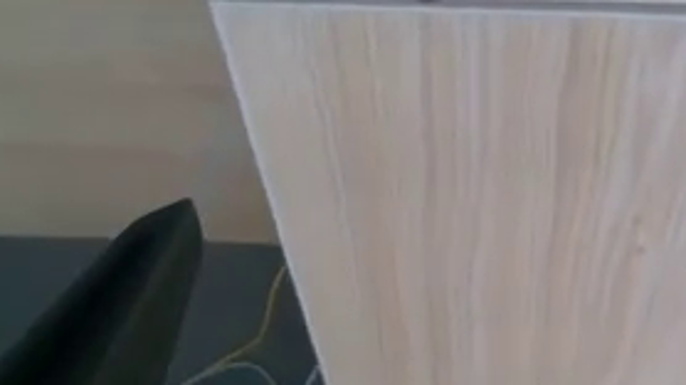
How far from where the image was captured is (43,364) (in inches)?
3.59

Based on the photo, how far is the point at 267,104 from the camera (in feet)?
1.397

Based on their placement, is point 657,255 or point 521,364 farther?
point 521,364

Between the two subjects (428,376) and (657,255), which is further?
(428,376)

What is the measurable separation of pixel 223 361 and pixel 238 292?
0.118 metres

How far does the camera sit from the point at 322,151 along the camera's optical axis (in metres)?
0.445

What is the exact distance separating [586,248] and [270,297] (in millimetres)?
857

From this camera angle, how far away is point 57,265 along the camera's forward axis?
1.378 meters

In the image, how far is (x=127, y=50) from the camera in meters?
1.104

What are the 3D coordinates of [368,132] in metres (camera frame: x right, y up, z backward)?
(0.015, 0.031, -0.429)

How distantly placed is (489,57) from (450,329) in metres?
0.248

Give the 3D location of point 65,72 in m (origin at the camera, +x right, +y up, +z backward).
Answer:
(-0.358, 0.155, -1.152)

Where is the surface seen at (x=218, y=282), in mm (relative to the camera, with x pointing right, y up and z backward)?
(-190, -144, -1315)

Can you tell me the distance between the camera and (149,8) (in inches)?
41.20

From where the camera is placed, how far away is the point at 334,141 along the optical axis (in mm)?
439

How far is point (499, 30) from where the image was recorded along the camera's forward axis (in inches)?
14.40

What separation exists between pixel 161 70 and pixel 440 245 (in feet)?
2.347

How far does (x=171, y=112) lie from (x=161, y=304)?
1.096 meters

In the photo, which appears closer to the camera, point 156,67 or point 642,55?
point 642,55

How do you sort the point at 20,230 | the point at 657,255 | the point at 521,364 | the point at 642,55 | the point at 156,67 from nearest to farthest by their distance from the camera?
the point at 642,55 < the point at 657,255 < the point at 521,364 < the point at 156,67 < the point at 20,230

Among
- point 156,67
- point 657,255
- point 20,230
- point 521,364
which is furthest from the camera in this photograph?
point 20,230

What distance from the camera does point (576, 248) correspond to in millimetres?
477

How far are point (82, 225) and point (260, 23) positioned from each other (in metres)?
1.092
